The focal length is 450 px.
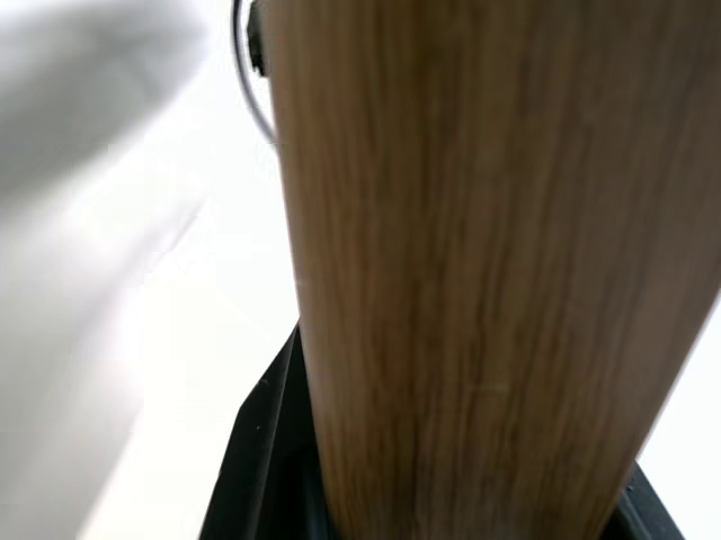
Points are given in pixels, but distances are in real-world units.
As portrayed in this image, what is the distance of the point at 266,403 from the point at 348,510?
0.02 m

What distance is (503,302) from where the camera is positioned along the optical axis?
44 mm

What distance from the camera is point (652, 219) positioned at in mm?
40

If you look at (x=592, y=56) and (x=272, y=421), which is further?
(x=272, y=421)

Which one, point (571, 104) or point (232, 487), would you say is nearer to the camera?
point (571, 104)

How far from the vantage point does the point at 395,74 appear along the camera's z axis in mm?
37

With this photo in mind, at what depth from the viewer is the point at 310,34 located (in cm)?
3.6

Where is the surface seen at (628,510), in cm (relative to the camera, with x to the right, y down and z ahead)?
(3.6, 3.2, 5.8)

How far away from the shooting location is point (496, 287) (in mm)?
43

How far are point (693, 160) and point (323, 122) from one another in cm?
3.2

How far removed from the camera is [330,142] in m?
0.04

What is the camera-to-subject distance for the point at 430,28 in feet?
0.11

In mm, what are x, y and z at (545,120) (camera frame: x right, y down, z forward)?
(16, -13, 37)

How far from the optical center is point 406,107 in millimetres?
38

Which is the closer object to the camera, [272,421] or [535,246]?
[535,246]

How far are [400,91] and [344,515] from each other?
56mm

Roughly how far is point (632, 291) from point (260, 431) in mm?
50

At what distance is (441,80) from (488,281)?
1.9 cm

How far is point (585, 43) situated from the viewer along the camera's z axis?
0.03 meters

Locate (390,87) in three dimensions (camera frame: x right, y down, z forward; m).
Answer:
(0.003, -0.015, 0.037)
